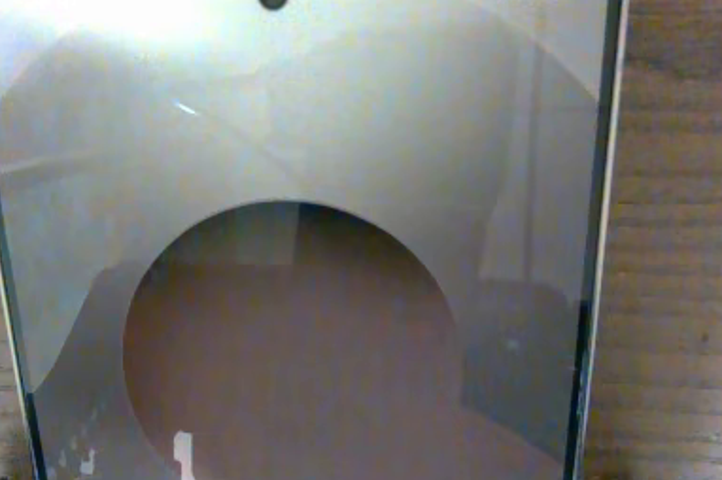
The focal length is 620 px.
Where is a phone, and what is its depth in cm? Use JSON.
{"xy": [297, 142], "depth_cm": 7.3}
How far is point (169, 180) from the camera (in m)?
0.075
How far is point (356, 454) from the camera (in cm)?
8.5
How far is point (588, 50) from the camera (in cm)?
6.7
